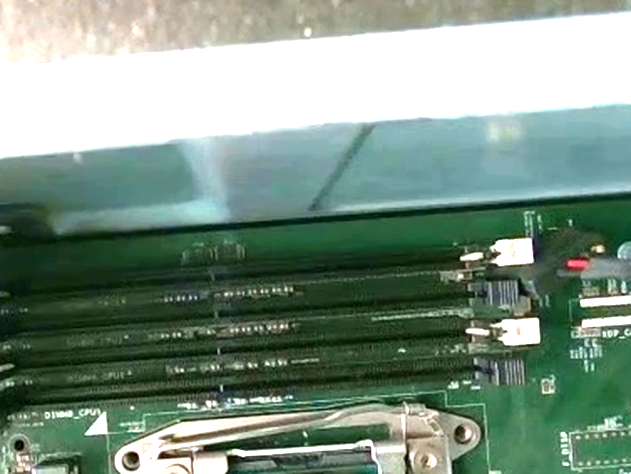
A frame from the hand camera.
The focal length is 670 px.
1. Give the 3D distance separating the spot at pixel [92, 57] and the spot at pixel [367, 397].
Straight line: 6.1in.
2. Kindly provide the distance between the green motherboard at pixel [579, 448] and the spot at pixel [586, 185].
About 2.9in apart.
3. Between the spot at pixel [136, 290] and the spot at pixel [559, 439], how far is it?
~4.9in
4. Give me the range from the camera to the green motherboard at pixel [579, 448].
Roughly 7.4in from the viewpoint.
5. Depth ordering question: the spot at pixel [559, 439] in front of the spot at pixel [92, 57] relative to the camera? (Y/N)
N
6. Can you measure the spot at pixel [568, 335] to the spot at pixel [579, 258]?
That's roughly 1.2in.
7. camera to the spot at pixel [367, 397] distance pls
Close to 7.2in.
